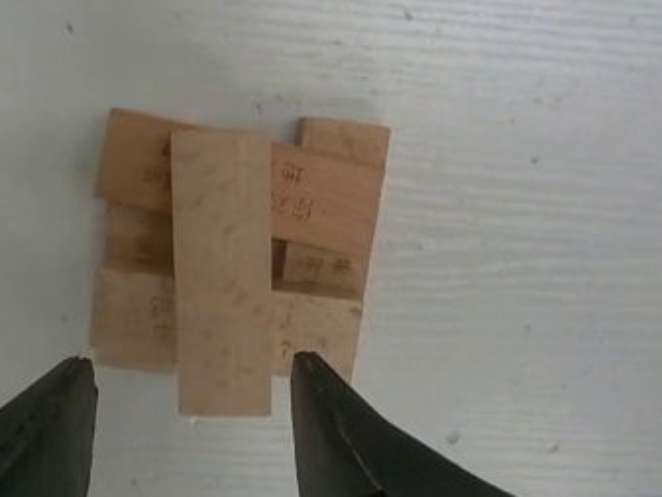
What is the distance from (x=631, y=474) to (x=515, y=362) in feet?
0.18

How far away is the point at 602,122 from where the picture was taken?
24.0 cm

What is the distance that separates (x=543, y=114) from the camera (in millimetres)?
238

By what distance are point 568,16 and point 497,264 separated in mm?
74

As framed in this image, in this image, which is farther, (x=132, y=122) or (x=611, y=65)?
(x=611, y=65)

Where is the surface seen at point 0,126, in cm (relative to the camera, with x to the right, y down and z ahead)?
(-9.9, -3.7, 22.3)

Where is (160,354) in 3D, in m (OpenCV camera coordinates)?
(-0.049, 0.030, 0.217)

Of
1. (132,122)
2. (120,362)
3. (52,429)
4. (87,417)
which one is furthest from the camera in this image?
(120,362)

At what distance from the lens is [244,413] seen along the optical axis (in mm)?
202

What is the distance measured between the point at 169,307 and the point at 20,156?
0.224ft

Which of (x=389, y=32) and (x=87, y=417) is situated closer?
(x=87, y=417)

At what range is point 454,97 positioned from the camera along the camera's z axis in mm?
235

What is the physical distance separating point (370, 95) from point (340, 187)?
0.04m

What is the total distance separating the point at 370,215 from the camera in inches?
8.28

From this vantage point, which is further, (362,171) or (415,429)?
(415,429)

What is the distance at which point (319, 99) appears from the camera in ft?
0.76

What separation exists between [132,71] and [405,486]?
17.3 centimetres

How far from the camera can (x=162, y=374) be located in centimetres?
24.3

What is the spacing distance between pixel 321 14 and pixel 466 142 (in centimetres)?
5.7

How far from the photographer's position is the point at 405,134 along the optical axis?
23.6 centimetres

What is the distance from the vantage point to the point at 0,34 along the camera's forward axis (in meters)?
0.22

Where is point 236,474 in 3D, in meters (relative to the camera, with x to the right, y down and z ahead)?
(-0.031, 0.074, 0.252)

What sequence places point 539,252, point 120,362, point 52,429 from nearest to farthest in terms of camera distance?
point 52,429, point 120,362, point 539,252
